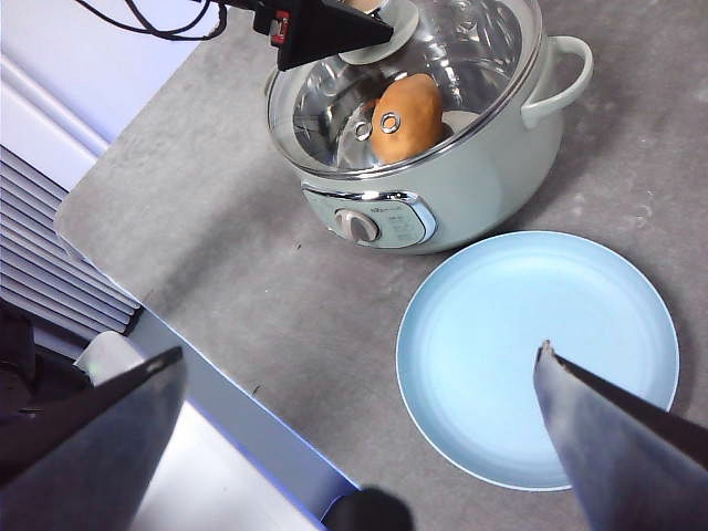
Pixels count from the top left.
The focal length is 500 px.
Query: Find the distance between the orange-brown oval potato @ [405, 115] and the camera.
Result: Its depth is about 42.7 cm.
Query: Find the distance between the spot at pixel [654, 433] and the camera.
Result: Its depth is about 8.9 cm.
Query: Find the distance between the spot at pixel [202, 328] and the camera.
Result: Its depth is about 54.7 cm.
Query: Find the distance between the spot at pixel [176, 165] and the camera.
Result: Its depth is about 72.1 cm.
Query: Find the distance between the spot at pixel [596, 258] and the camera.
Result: Its depth is about 39.1 cm.
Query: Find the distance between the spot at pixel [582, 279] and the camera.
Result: Its depth is about 39.8 cm.
